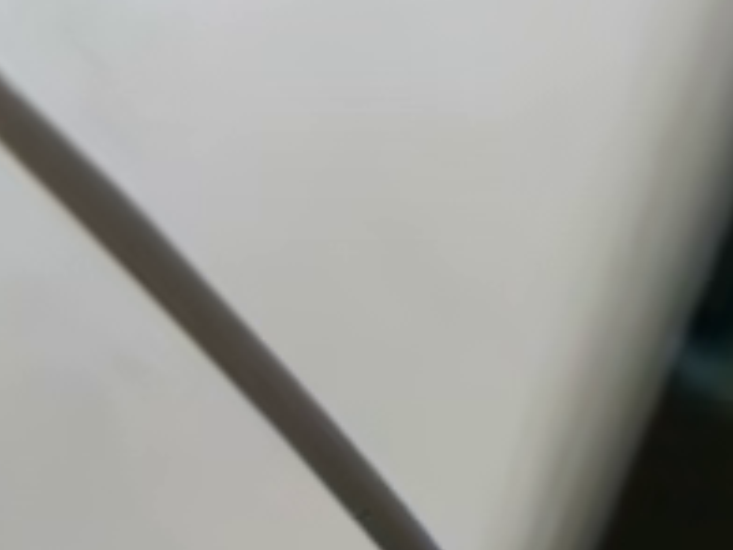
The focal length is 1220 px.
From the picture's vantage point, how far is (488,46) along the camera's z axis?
38.1cm

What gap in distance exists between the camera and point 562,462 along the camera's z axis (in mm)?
478

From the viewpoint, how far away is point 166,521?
650mm

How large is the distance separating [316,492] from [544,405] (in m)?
0.15

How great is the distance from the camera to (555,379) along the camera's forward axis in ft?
1.49

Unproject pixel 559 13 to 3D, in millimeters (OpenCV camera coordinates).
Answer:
(59, -79, 361)

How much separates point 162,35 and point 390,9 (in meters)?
0.10

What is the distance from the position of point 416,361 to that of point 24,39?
0.637ft

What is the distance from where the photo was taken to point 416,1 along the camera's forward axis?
38.2 cm

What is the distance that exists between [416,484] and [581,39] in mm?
239

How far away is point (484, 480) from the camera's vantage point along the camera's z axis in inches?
20.12

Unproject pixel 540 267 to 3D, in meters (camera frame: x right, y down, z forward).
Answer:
(0.062, -0.003, 0.425)

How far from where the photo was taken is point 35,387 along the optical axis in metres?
0.63

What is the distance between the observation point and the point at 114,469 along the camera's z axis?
64.1 cm

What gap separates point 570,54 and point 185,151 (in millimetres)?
169

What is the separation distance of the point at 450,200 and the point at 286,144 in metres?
0.07

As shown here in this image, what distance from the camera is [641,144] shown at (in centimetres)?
37.4

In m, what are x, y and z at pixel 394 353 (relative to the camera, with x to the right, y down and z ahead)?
(0.013, 0.031, 0.488)
